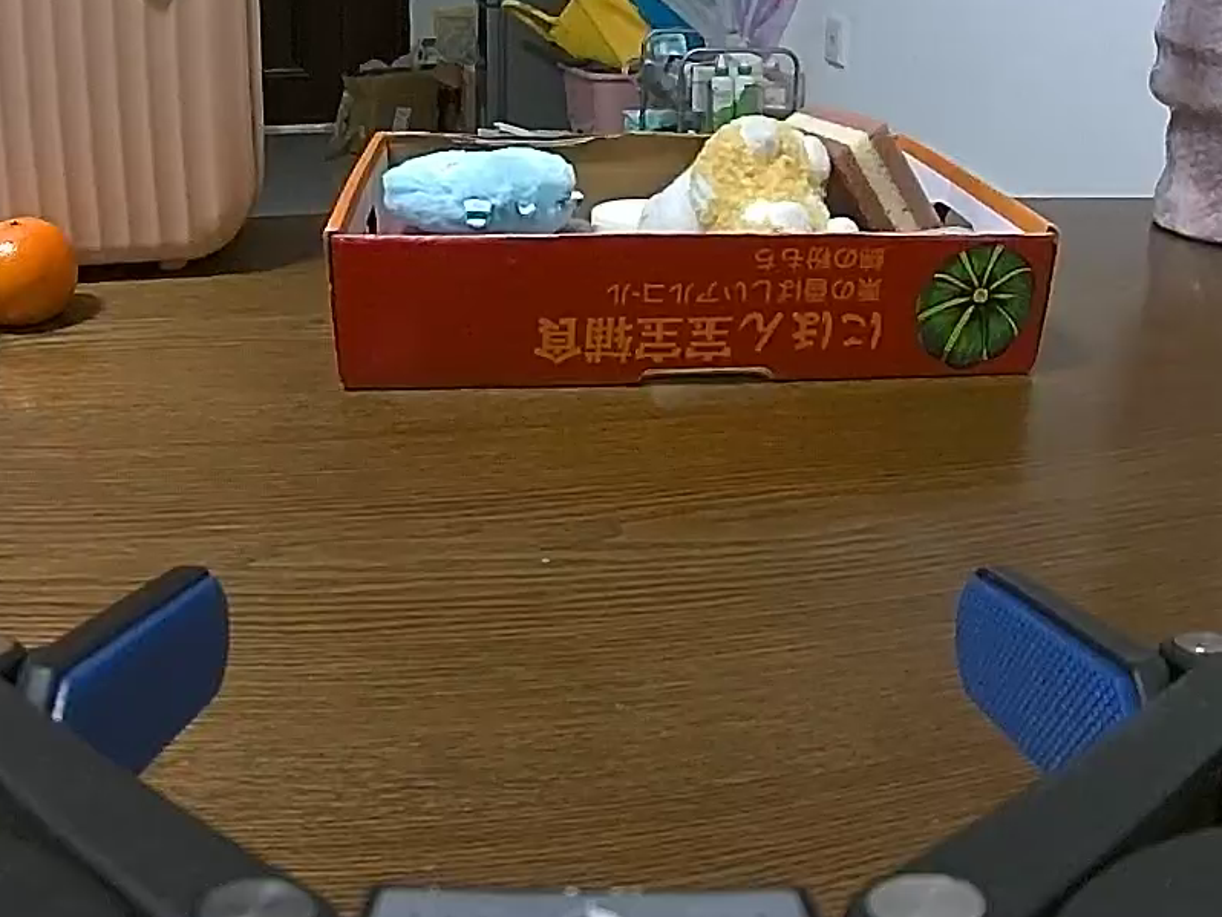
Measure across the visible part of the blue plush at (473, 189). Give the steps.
True span ≈ 9.0 cm
Endpoints: (380, 189), (578, 189)
Span in the image = 578 - 380 = 198 px
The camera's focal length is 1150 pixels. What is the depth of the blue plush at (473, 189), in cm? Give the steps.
Depth = focal length × true span / span in the image = 1150 × 9.0 / 198 = 52.3 cm
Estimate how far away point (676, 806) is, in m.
0.262
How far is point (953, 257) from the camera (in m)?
0.494
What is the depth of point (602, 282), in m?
0.484
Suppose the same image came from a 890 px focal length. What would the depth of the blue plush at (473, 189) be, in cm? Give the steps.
Depth = focal length × true span / span in the image = 890 × 9.0 / 198 = 40.5 cm
